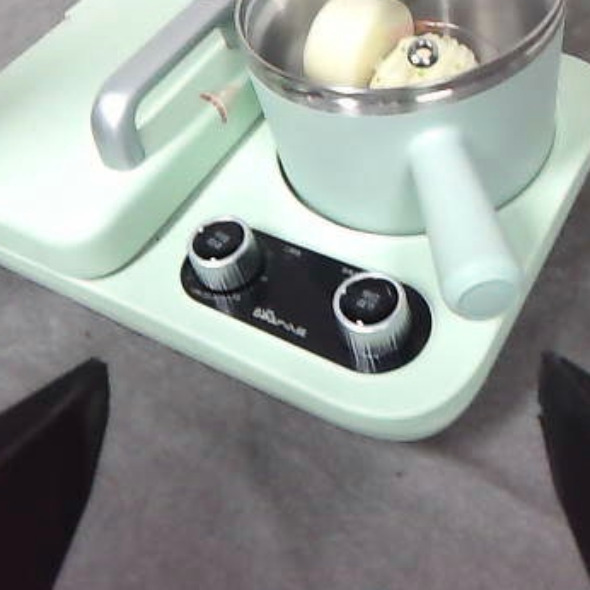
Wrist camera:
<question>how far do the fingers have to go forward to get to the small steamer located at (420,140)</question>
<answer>21.4 cm.</answer>
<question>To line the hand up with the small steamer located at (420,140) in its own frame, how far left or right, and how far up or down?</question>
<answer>Right 4.2 cm, down 2.5 cm.</answer>
